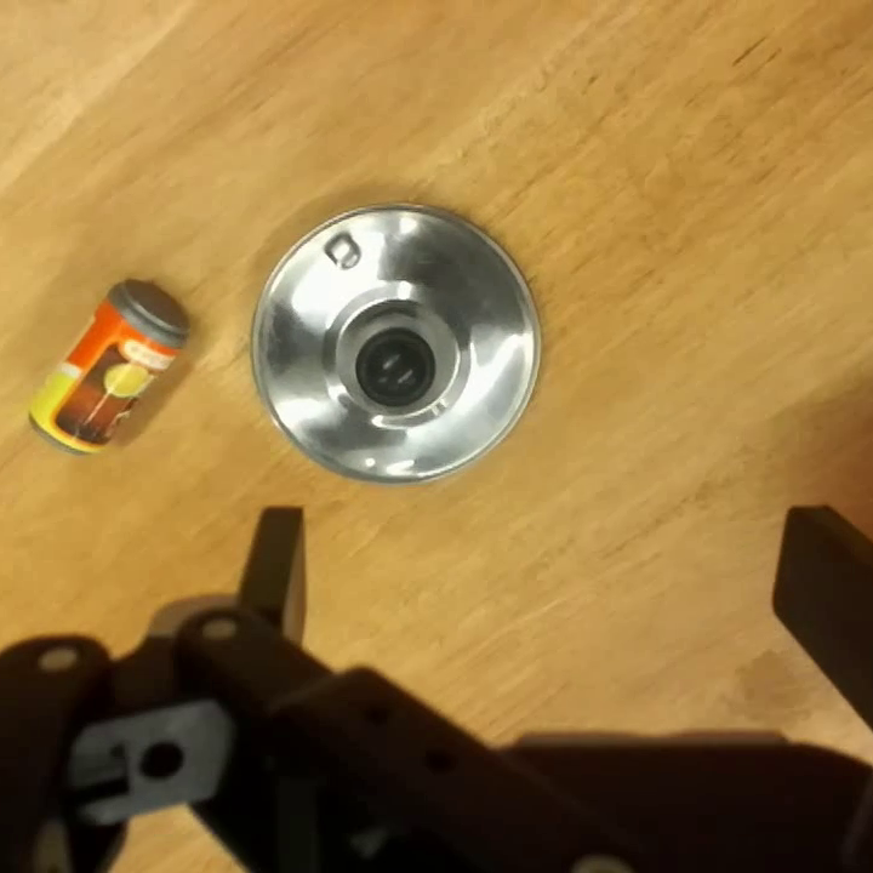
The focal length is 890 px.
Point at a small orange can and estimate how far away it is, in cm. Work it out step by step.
Position in the image: (108, 366)
Opposite edges: (58, 442), (165, 292)
Apparent size = sqrt((165 - 58)**2 + (442 - 292)**2) = 184 px
Actual size ~ 5.9 cm
Depth = focal length * actual size / apparent size = 890 * 5.9 / 184 = 28.5 cm
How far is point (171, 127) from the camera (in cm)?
27.5
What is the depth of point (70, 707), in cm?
9.6
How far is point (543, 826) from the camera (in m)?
0.072
